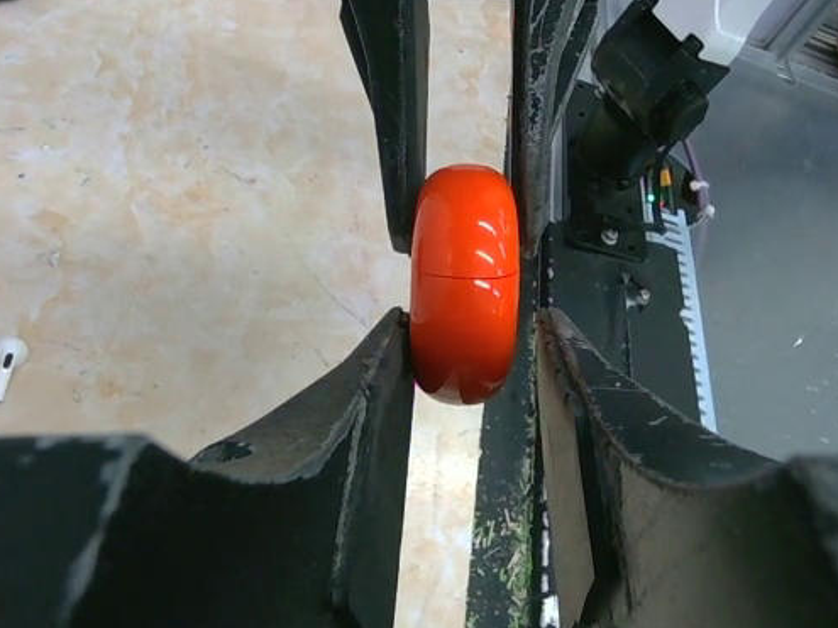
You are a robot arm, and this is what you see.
sideways move needed to align with the white earbud at column 2, row 368? No need to be exact. Tell me briefly.
I'd say 0.23 m left.
Estimate the distance from the camera to the white earbud at column 2, row 368. No need to be exact. Tell me briefly.
I'd say 0.32 m.
